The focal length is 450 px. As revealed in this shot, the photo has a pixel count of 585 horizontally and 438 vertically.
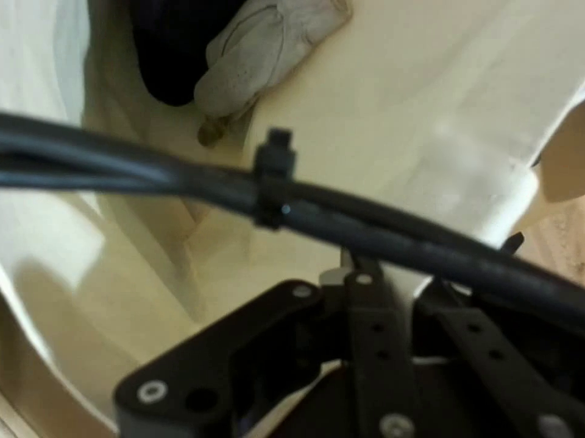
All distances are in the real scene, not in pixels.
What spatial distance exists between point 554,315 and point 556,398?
0.082ft

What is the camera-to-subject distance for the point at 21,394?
21.4cm

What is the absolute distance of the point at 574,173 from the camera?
526 millimetres

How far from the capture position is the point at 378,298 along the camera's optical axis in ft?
0.387

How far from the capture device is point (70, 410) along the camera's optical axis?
0.798ft

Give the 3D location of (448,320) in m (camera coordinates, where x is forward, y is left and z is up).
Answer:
(0.102, -0.035, -0.023)

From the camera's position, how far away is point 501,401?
0.077m

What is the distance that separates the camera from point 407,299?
129mm

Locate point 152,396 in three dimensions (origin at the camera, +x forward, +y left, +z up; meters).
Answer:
(0.084, 0.026, -0.033)

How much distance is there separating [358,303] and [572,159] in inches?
20.33

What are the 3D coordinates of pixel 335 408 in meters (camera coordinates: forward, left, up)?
(0.084, -0.008, -0.036)

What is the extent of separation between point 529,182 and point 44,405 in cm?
24.2

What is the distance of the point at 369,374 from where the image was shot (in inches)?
3.25

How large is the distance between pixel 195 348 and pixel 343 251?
0.234 feet

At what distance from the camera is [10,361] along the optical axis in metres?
0.220

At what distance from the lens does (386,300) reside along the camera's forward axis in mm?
119

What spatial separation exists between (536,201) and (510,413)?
509mm

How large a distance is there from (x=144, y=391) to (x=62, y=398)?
19.7 centimetres
